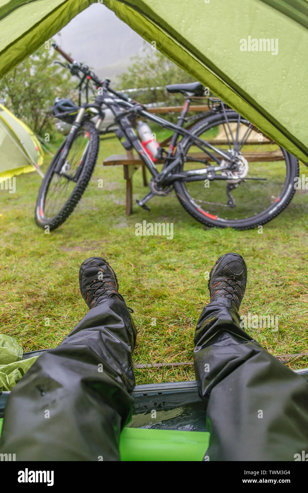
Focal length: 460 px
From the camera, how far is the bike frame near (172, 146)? Somewhere near 2.67 metres.
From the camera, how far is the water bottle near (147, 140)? Somewhere near 2.73 metres.
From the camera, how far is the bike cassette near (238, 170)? Somewhere near 2.64 metres.
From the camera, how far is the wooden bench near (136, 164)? Somewhere near 2.95 metres.
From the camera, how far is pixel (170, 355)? Somewhere near 1.79 metres.
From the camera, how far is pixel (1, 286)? Somewhere near 2.24 metres.
